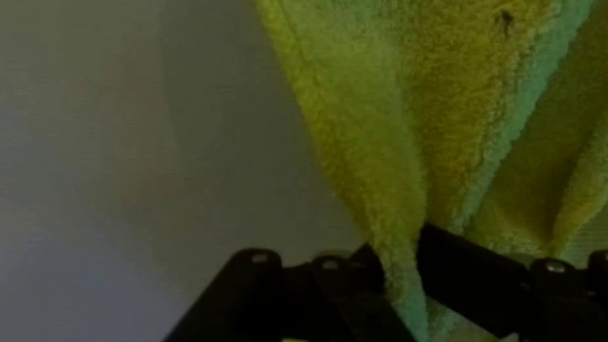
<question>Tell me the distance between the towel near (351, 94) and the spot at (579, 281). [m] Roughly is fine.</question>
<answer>Looks like 0.08 metres.</answer>
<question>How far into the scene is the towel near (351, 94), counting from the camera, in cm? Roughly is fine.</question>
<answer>It's roughly 15 centimetres from the lens.</answer>
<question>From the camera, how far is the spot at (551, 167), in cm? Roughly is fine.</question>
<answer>It's 16 centimetres away.</answer>
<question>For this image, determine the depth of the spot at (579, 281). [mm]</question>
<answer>112 millimetres from the camera.</answer>
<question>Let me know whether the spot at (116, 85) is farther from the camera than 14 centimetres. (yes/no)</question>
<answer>Yes</answer>
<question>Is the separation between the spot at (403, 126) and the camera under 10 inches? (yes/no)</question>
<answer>Yes</answer>
